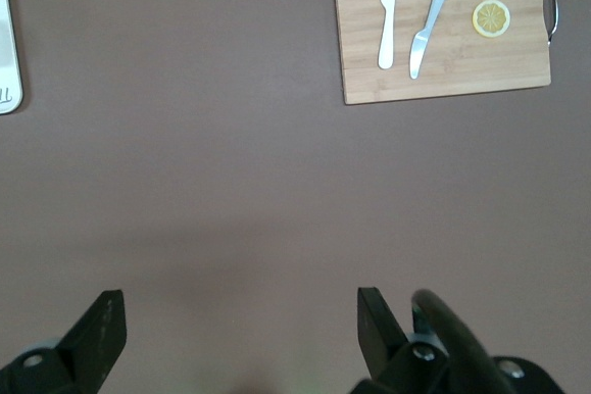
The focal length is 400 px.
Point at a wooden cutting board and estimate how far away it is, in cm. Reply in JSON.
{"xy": [464, 62], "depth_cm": 62.2}
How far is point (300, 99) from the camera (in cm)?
64.4
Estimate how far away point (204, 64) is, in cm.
64.5
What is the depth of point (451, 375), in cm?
9.6
